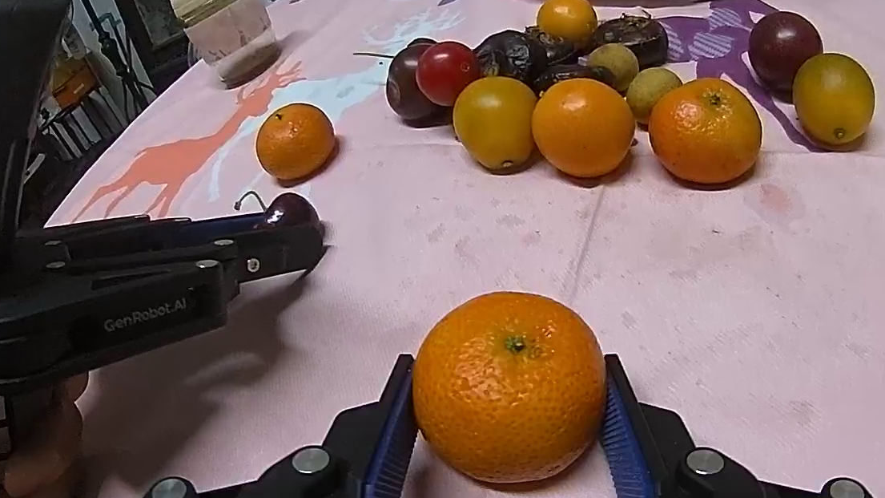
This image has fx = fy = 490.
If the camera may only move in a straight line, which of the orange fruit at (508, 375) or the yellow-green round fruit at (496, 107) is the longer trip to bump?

The yellow-green round fruit.

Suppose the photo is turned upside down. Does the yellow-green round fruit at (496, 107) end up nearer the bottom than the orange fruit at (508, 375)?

Yes.

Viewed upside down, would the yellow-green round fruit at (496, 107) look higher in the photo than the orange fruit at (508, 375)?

No.

